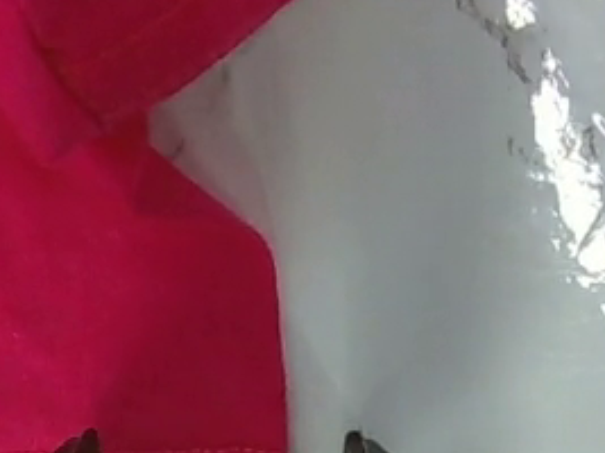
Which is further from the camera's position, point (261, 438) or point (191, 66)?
point (261, 438)

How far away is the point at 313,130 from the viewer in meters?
0.132

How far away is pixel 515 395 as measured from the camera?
0.143 m

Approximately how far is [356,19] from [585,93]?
1.30 inches

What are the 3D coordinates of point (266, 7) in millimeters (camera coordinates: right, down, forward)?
(-5, -29, 123)

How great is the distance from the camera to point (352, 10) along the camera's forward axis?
0.126 meters

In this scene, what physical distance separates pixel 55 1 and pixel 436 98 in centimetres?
5.4

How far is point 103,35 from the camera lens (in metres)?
0.122

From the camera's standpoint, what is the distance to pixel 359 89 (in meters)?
0.129

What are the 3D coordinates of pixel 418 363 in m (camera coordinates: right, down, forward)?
(0.018, 0.022, 0.142)

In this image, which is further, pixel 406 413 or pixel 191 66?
pixel 406 413

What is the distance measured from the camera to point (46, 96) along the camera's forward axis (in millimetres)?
125

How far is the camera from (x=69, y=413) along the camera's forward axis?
5.87 inches

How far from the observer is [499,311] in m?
0.138

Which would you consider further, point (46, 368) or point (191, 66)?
point (46, 368)

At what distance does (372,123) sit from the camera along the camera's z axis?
131mm

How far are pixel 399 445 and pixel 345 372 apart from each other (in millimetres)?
16

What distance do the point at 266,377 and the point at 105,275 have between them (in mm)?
31

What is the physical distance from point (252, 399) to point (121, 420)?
0.077 ft

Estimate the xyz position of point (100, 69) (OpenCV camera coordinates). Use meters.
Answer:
(-0.028, -0.021, 0.123)

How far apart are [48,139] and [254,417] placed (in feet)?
0.185
